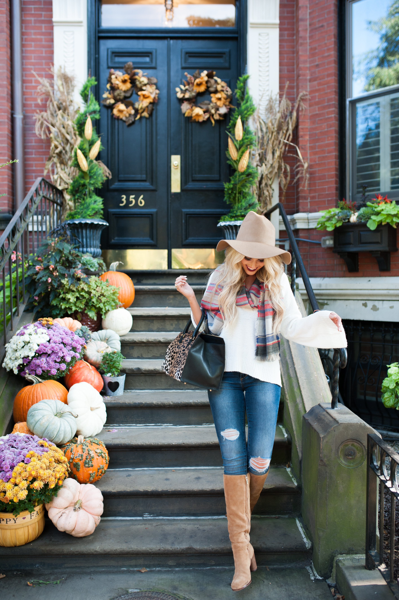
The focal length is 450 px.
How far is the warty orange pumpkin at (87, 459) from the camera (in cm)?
278.5
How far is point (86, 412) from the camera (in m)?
3.121
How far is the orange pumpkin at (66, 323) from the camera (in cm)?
381.8
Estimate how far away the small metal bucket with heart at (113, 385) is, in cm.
359.8
